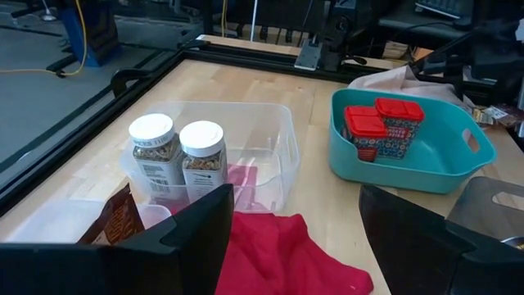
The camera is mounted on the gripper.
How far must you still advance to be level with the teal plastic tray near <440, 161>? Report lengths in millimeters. About 295 mm, forward only.
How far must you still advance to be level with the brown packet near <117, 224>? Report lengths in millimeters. About 77 mm, forward only.
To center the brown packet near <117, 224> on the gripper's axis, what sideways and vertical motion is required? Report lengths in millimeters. The alignment correction needed for the brown packet near <117, 224> in the tool frame is 126 mm to the left and 70 mm down.
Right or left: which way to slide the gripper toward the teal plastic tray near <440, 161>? Right, no doubt.
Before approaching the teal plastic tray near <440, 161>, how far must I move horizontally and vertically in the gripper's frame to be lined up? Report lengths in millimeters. The gripper should go 272 mm to the right and 104 mm down.
